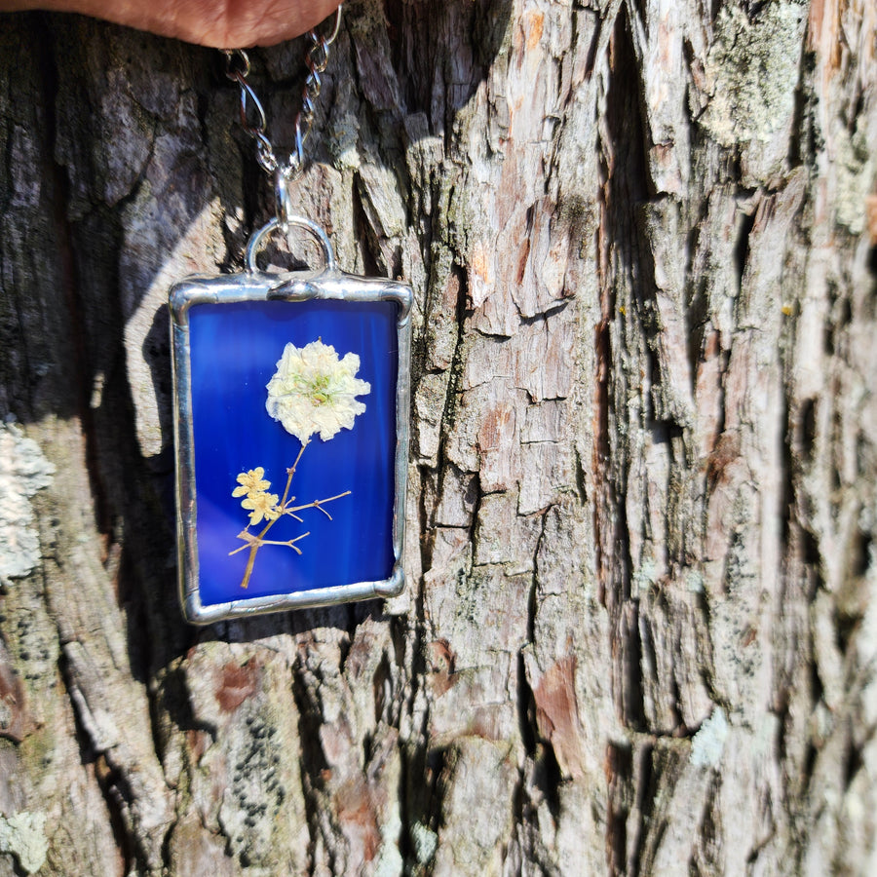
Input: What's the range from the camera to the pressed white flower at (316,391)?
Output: Its depth is about 18.8 cm.
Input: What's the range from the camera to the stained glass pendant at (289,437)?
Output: Its depth is about 18.9 cm.
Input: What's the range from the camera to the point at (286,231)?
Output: Its depth is about 18.7 cm.
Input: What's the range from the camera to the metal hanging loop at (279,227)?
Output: Its depth is about 18.6 cm.
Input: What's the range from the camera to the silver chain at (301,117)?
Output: Its depth is about 18.4 cm.
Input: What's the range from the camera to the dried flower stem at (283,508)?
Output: Its depth is about 19.1 cm.
